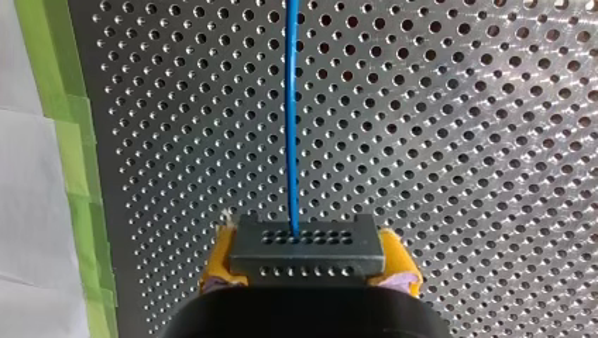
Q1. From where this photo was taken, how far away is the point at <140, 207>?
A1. Roughly 43.6 centimetres.

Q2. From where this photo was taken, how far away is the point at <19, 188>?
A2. Roughly 46.0 centimetres.

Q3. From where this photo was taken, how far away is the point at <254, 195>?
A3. Roughly 40.5 centimetres.

